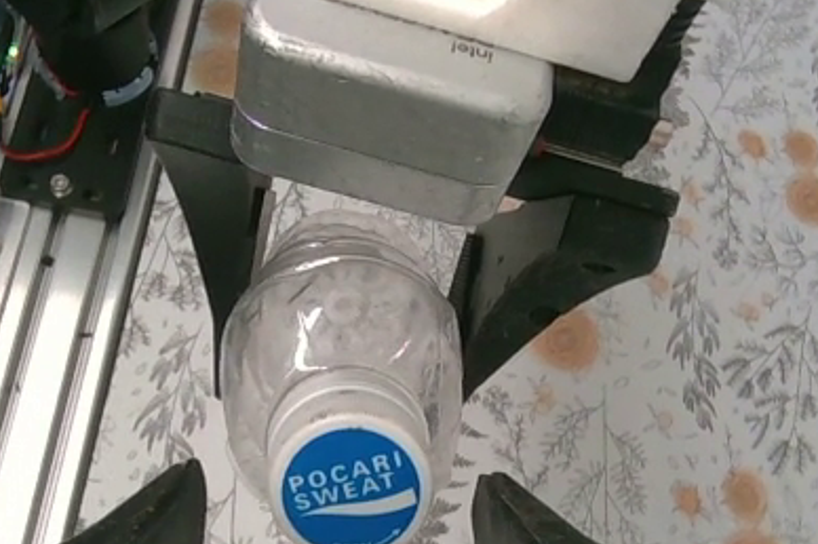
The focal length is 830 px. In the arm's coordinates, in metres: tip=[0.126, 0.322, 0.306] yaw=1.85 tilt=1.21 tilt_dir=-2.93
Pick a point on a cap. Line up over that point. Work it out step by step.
Cap: pixel (353, 486)
Going straight down, the gripper lands at: (338, 489)
Gap right in the picture ≈ 0.001 m
Gap up in the picture ≈ 0.000 m
Picture right, in the arm's axes = (cos(yaw), sin(yaw)) = (cos(1.85), sin(1.85)) = (-0.276, 0.961)
Picture up, in the arm's axes = (-sin(yaw), cos(yaw)) = (-0.961, -0.276)
Move = gap right * picture right + gap up * picture up = 0.001 * (-0.276, 0.961) + 0.000 * (-0.961, -0.276) = (0.000, 0.001) m
New position = tip + move = (0.126, 0.322) + (0.000, 0.001) = (0.126, 0.323) m
Distance to move = sqrt(0.000^2 + 0.001^2) = 0.001 m
Lined up already (within 0.02 m)? 0.001 < 0.02, so yes
